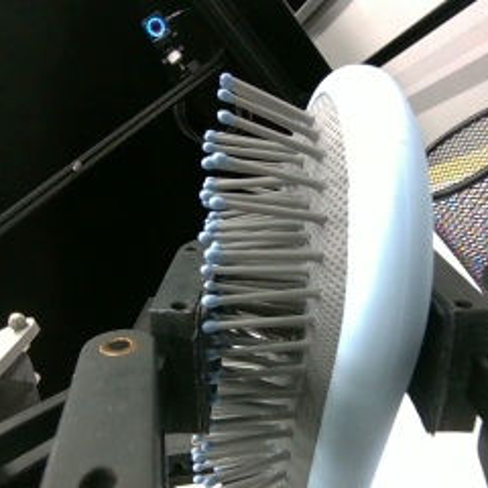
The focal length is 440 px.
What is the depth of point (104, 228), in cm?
133.2
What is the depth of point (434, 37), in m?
1.383
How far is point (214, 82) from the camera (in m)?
1.547
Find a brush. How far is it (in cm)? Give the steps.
Pixel: (312, 342)
Edge pixels: (201, 273), (429, 280)
Span in pixels = sqrt((429 - 201)^2 + (280 - 273)^2) = 228 px
Physical span ≈ 3.9 cm
Depth = focal length * physical span / span in pixels = 440 * 3.9 / 228 = 7.5 cm
